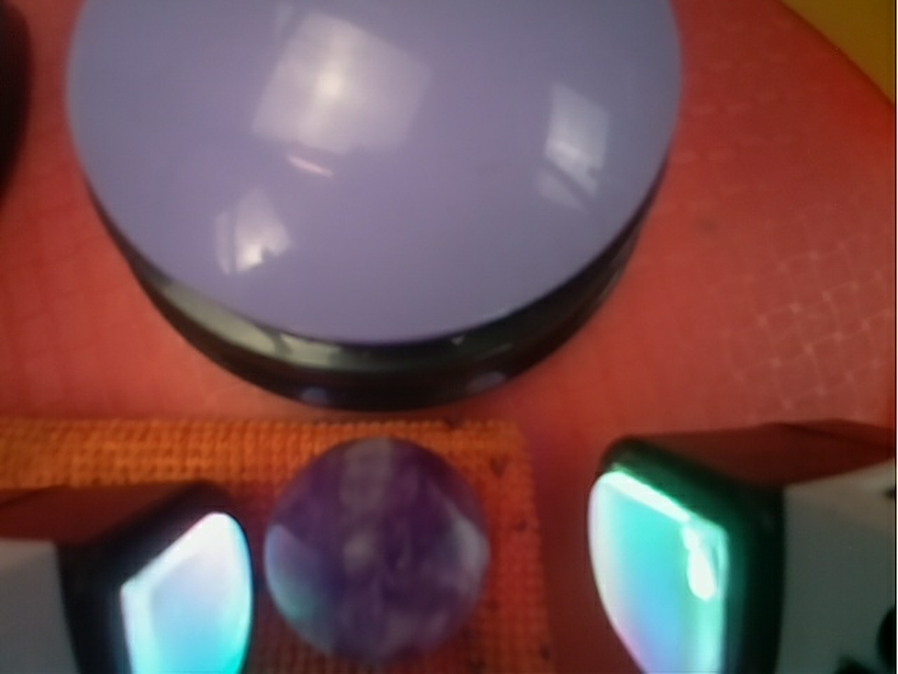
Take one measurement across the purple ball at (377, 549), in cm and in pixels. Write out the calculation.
True size ≈ 2.3 cm
Opposite edges: (276, 604), (472, 499)
Size in pixels = √((472 - 276)² + (604 - 499)²) = 222 px
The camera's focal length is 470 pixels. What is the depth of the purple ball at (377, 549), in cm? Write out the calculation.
Depth = focal length · true size / size in pixels = 470 · 2.3 / 222 = 4.9 cm
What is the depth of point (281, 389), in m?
0.067
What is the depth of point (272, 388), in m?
0.067
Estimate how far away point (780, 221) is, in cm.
8.4
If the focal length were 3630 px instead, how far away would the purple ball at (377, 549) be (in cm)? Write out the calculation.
Depth = focal length · true size / size in pixels = 3630 · 2.3 / 222 = 37.6 cm
